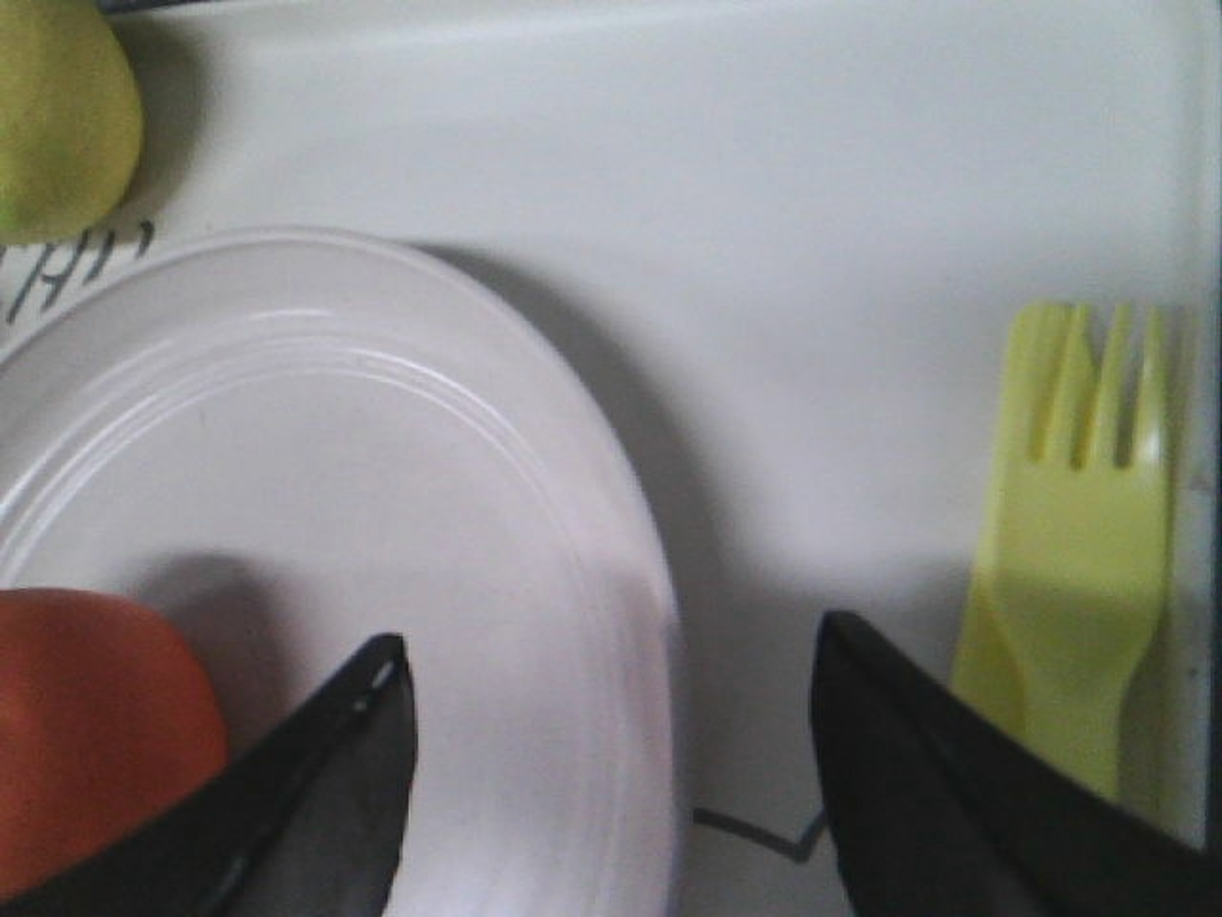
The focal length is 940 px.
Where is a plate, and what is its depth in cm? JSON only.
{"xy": [291, 438], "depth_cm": 20.8}
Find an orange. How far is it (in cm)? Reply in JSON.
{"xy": [111, 726], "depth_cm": 15.0}
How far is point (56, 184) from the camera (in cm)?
21.6
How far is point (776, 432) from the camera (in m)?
0.17
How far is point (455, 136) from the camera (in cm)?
21.6
